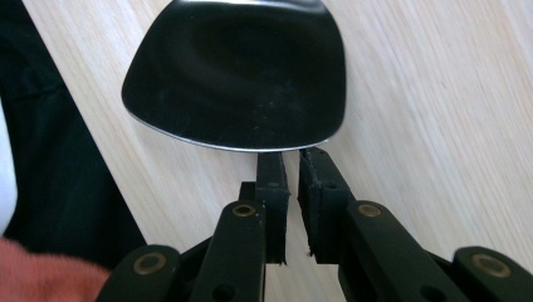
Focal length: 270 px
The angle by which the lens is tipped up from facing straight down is 6°.
